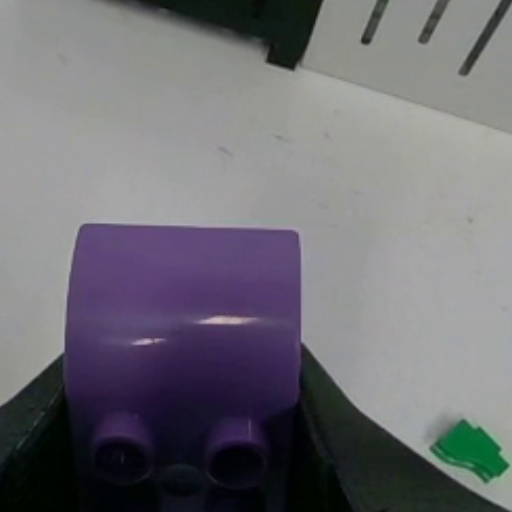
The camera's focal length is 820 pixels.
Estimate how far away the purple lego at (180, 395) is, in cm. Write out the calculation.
Real size ~ 3.2 cm
Opposite edges: (68, 393), (298, 399)
Apparent size = sqrt((298 - 68)**2 + (399 - 393)**2) = 230 px
Depth = focal length * real size / apparent size = 820 * 3.2 / 230 = 11.4 cm
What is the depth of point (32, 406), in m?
0.108
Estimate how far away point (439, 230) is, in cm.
48.0
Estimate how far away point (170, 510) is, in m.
0.120
